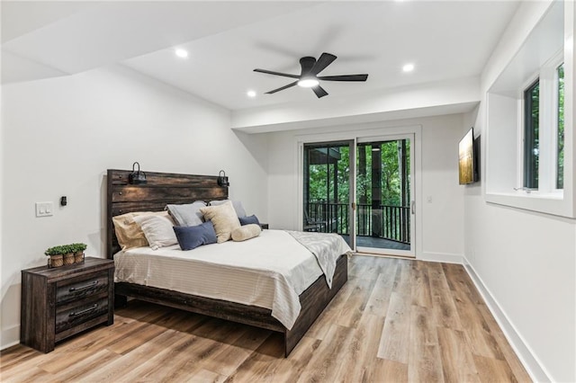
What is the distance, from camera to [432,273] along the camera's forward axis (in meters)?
4.18

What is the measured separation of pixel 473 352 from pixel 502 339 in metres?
0.40

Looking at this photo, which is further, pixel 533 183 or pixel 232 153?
pixel 232 153

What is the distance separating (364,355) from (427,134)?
397 centimetres

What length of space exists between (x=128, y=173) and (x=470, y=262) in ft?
15.4

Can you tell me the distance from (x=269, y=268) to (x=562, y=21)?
8.54ft

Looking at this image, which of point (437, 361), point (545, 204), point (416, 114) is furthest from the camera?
point (416, 114)

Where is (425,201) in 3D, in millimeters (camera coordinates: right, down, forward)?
(2378, 179, 4961)

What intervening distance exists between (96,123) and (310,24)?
2391 mm

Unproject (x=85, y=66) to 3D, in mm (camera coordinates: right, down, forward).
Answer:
(-1776, -1096, 2518)

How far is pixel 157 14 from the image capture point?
1.76 m

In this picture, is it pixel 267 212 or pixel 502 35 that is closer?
pixel 502 35

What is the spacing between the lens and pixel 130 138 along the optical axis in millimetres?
3381

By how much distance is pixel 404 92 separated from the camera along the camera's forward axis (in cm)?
401

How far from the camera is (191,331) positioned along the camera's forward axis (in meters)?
2.58

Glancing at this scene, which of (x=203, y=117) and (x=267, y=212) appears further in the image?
(x=267, y=212)

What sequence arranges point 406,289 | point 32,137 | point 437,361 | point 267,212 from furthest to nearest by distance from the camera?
point 267,212 → point 406,289 → point 32,137 → point 437,361

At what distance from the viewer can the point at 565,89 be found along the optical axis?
1557 millimetres

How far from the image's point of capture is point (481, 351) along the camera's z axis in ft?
7.20

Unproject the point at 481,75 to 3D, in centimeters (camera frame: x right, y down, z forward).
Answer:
(239, -143, 354)

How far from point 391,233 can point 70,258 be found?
4.77 meters

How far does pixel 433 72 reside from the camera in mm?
3549

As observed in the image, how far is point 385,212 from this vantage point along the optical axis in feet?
17.4
